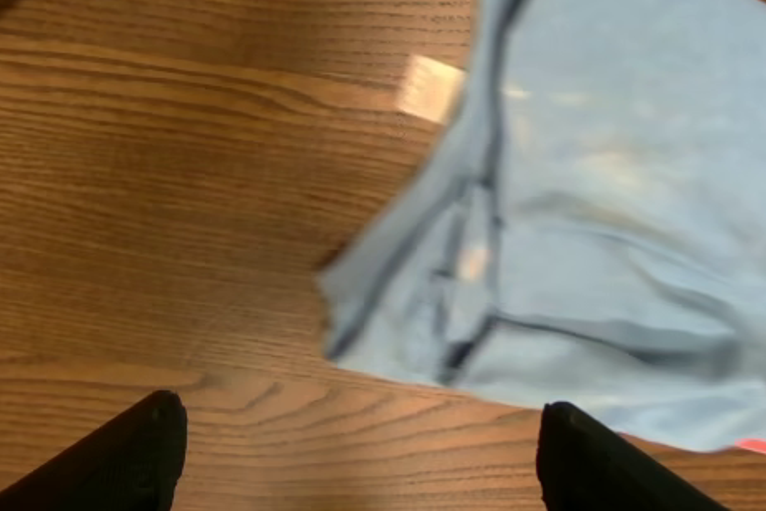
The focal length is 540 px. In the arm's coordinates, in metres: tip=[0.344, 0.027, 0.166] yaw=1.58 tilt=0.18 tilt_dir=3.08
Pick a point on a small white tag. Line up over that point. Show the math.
Small white tag: at (432, 83)
Going straight down, the gripper lands at: (360, 201)
Error right in the image ≈ 0.033 m
Error up in the image ≈ 0.056 m
Image right, in the arm's axes = (cos(yaw), sin(yaw)) = (cos(1.58), sin(1.58)) = (-0.009, 1.000)
Image up, in the arm's axes = (-sin(yaw), cos(yaw)) = (-1.000, -0.009)
Move = error right × image right + error up × image up = 0.033 × (-0.009, 1.000) + 0.056 × (-1.000, -0.009) = (-0.056, 0.032) m
New position = tip + move = (0.344, 0.027) + (-0.056, 0.032) = (0.288, 0.059) m
Length of the move = √((-0.056)² + 0.032²) = 0.064 m
Already lined up (within 0.02 m)? 0.064 ≥ 0.02, so no
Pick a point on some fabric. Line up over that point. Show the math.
Fabric: at (622, 262)
Going straight down, the gripper lands at: (360, 201)
Error right in the image ≈ 0.134 m
Error up in the image ≈ -0.030 m
Image right, in the arm's axes = (cos(yaw), sin(yaw)) = (cos(1.58), sin(1.58)) = (-0.009, 1.000)
Image up, in the arm's axes = (-sin(yaw), cos(yaw)) = (-1.000, -0.009)
Move = error right × image right + error up × image up = 0.134 × (-0.009, 1.000) + (-0.030) × (-1.000, -0.009) = (0.029, 0.134) m
New position = tip + move = (0.344, 0.027) + (0.029, 0.134) = (0.373, 0.161) m
Length of the move = √(0.029² + 0.134²) = 0.137 m
Already lined up (within 0.02 m)? 0.137 ≥ 0.02, so no
